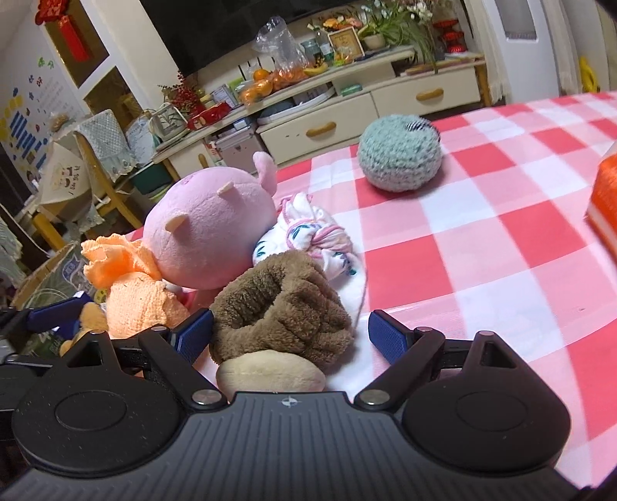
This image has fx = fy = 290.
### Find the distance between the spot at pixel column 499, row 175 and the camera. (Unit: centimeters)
20.5 centimeters

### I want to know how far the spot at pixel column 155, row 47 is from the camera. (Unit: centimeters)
116.6 centimeters

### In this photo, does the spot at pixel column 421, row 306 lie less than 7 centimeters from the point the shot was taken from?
no

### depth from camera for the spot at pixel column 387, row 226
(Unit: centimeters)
22.5 centimeters

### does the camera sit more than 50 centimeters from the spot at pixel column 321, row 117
yes

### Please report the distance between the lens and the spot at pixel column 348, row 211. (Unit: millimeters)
263 millimeters

